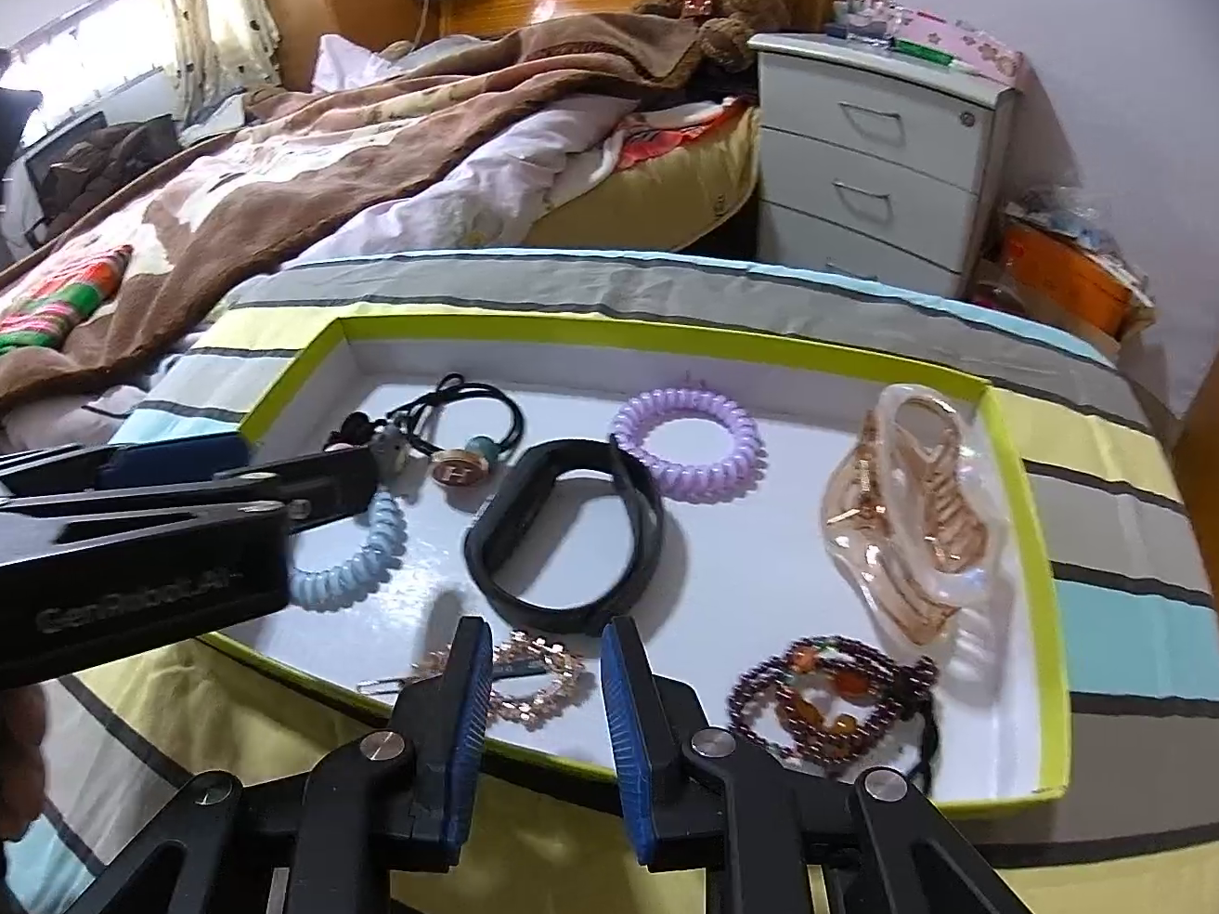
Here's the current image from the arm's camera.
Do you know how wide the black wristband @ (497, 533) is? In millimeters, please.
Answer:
54
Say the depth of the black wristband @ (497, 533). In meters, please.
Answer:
0.170
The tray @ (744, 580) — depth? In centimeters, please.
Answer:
16.5
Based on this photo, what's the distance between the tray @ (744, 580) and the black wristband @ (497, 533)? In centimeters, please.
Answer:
7.6
